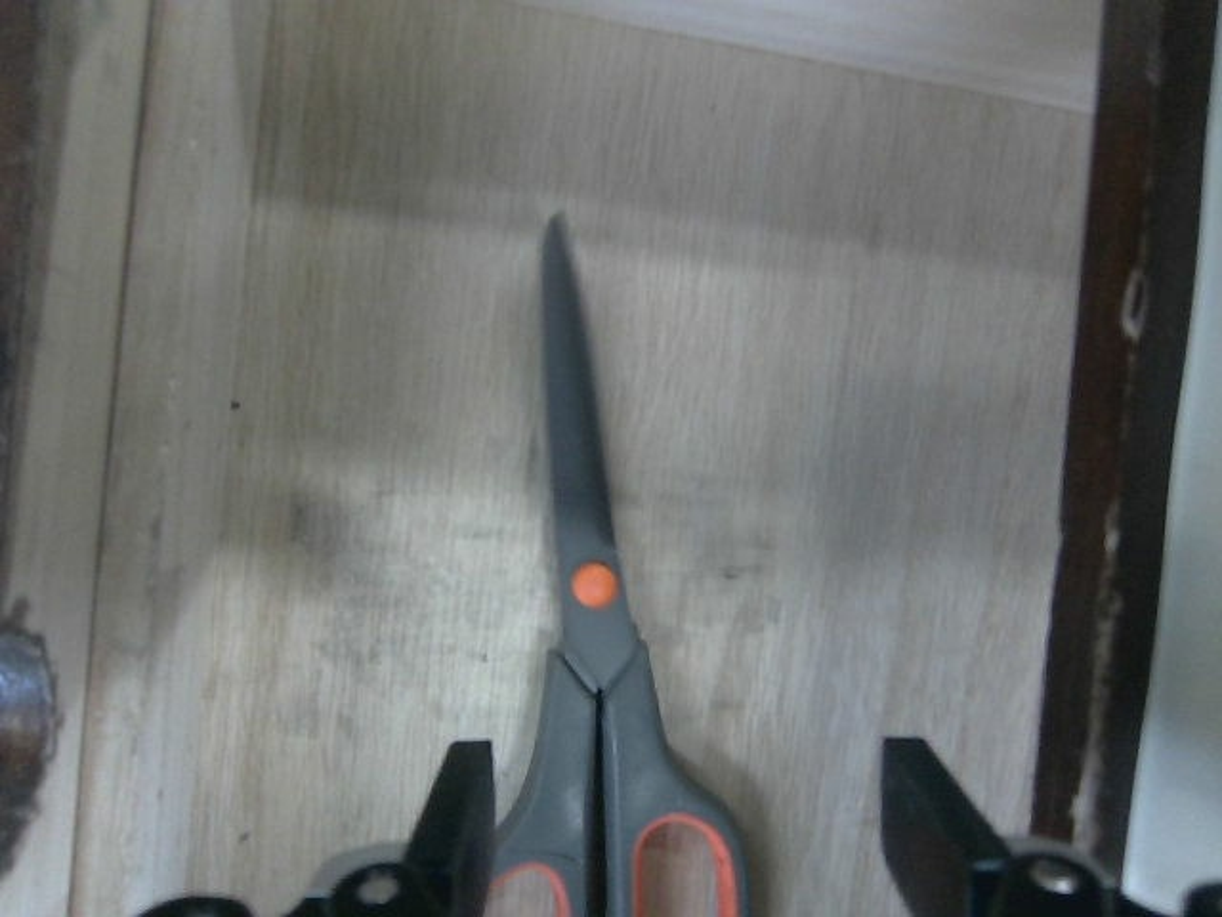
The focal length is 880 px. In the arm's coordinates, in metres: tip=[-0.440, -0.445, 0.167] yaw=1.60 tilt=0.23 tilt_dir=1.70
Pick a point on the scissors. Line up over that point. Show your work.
Scissors: pixel (604, 784)
Spot straight below the gripper: (631, 704)
Gap right in the image ≈ -0.007 m
Gap up in the image ≈ -0.018 m
Image right, in the arm's axes = (cos(yaw), sin(yaw)) = (cos(1.60), sin(1.60)) = (-0.029, 1.000)
Image up, in the arm's axes = (-sin(yaw), cos(yaw)) = (-1.000, -0.029)
Move = gap right × image right + gap up × image up = -0.007 × (-0.029, 1.000) + (-0.018) × (-1.000, -0.029) = (0.018, -0.006) m
New position = tip + move = (-0.440, -0.445) + (0.018, -0.006) = (-0.422, -0.451) m
Length of the move = √(0.018² + (-0.006)²) = 0.019 m
Already lined up (within 0.02 m)? 0.019 < 0.02, so yes
